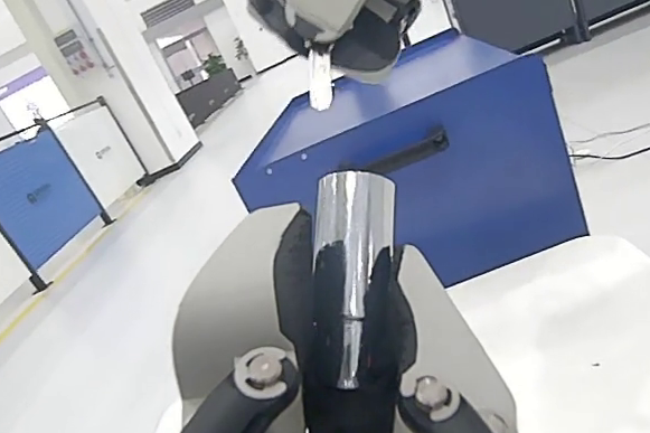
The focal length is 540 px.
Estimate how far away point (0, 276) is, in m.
3.93
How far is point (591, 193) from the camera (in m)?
2.04
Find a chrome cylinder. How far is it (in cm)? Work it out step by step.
Position in the image: (357, 205)
Edge pixels: (348, 388), (356, 171)
Size in the image = sqrt((356 - 348)^2 + (388 - 171)^2) = 217 px
Actual size: about 5.2 cm
Distance from the camera = focal length * actual size / size in the image = 540 * 5.2 / 217 = 12.9 cm
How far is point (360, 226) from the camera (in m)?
0.13
